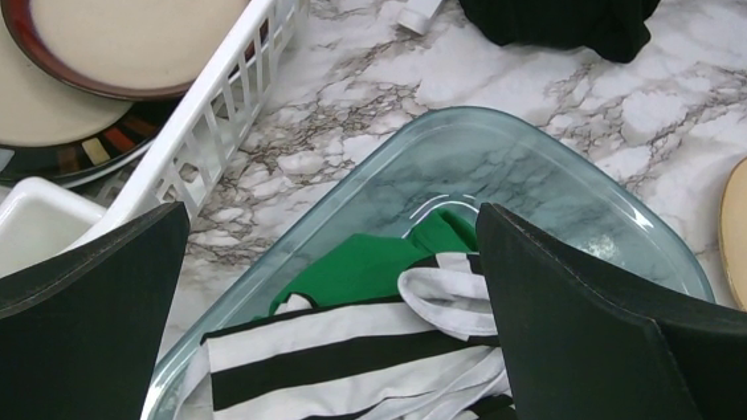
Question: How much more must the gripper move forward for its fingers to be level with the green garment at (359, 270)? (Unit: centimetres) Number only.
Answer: 7.7

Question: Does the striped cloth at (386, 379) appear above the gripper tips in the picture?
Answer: no

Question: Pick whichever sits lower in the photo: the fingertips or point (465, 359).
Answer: point (465, 359)

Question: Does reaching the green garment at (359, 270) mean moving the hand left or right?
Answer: right

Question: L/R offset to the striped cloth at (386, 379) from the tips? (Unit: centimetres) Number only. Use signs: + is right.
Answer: 2.5

